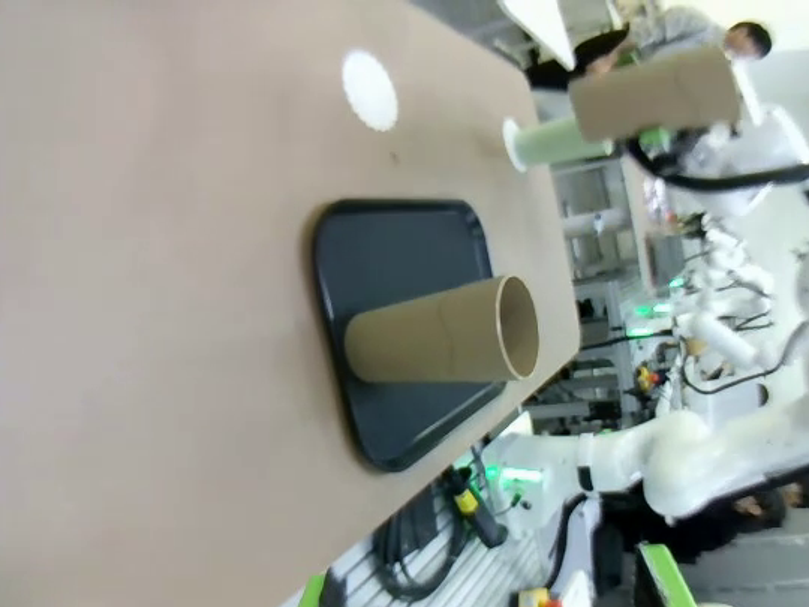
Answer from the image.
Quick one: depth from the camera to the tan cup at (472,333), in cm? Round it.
40 centimetres
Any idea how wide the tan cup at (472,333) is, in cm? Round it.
7 centimetres
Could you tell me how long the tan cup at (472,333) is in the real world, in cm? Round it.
17 centimetres
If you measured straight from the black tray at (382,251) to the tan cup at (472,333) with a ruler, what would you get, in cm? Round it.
19 centimetres
